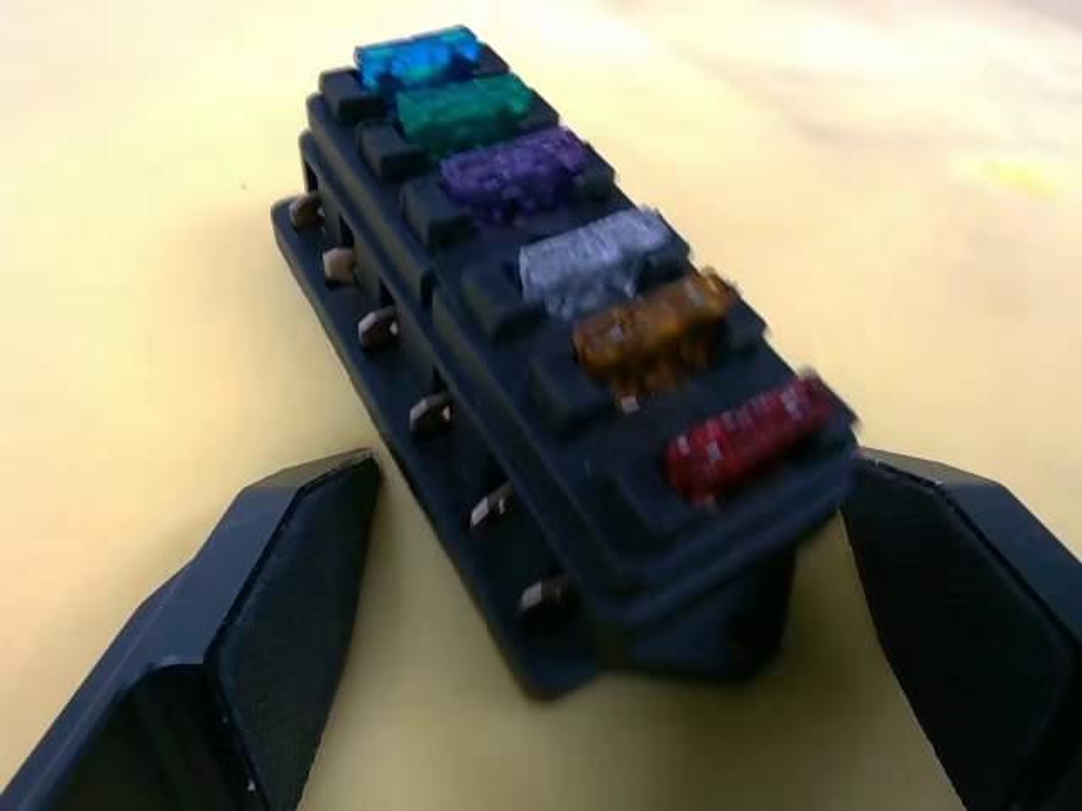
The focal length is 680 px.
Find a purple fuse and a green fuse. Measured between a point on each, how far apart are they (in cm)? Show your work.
Purple fuse: at (519, 176), depth ≈ 9.4 cm
Green fuse: at (448, 119), depth ≈ 10.0 cm
Gap across the image ≈ 1.5 cm
Depth gap = 10.0 - 9.4 = 0.6 cm
Total distance = sqrt(gap across the image^2 + depth gap^2) = sqrt(1.5^2 + 0.6^2) = 1.6 cm
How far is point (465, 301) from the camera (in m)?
0.09
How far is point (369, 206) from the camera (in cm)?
9.8
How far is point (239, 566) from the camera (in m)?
0.07
